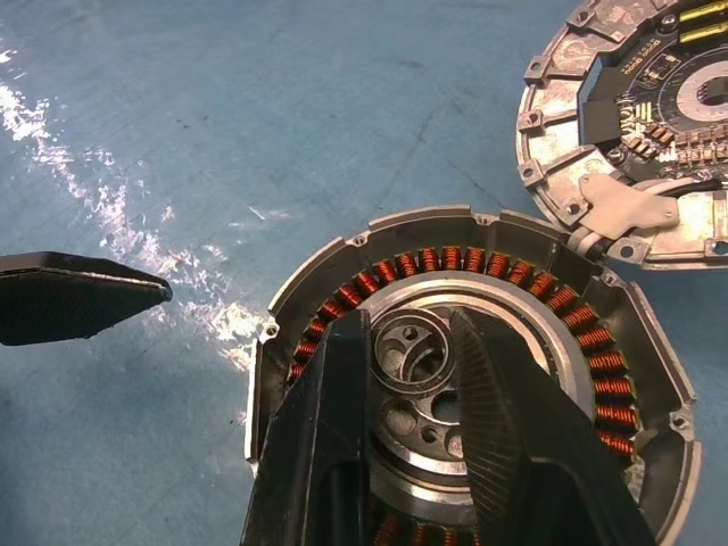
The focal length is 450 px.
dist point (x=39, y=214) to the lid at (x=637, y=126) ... 25.1 cm
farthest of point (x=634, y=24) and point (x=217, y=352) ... point (x=217, y=352)
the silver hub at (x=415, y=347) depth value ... 10.9 cm
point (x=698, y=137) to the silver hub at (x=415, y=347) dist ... 8.6 cm
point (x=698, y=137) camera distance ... 10.8 cm
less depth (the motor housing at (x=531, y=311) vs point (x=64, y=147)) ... the motor housing at (x=531, y=311)
